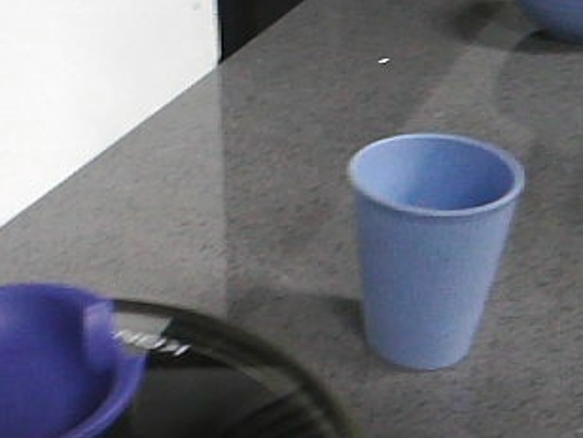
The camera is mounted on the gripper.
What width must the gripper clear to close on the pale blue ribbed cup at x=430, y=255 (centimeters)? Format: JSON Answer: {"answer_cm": 7.0}
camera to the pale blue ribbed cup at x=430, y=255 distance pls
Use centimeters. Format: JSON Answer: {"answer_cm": 44.5}
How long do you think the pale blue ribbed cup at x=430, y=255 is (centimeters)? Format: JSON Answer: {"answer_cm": 12.0}
